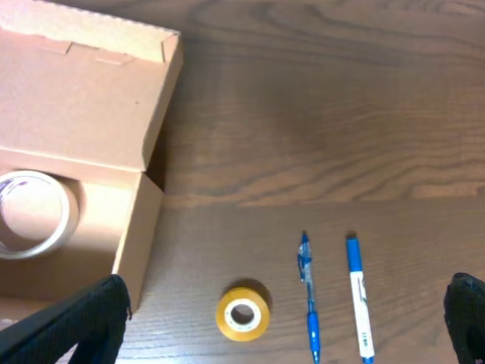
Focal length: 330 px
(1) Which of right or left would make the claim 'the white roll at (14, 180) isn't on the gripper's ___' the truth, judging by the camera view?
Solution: Right
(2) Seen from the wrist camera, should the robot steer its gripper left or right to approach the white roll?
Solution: Left
